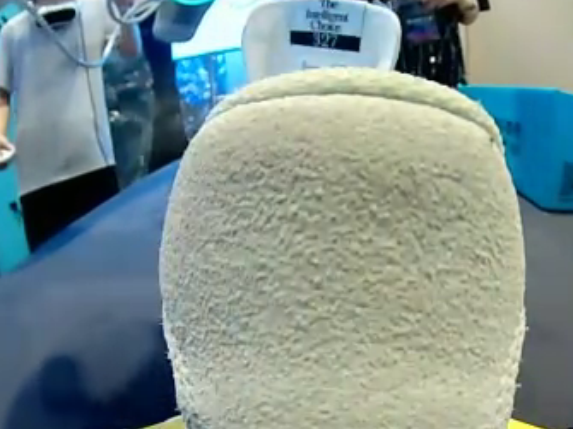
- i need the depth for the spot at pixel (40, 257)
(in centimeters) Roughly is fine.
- 38 centimeters.
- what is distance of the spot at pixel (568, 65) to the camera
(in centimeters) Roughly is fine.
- 170 centimeters.
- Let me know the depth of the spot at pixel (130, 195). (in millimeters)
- 593 millimeters.
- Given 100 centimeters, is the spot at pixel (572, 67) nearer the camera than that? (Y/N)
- N.
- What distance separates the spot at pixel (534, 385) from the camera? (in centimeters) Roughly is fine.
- 12 centimeters.
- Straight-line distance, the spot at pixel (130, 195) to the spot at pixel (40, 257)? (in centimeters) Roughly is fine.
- 23 centimeters.
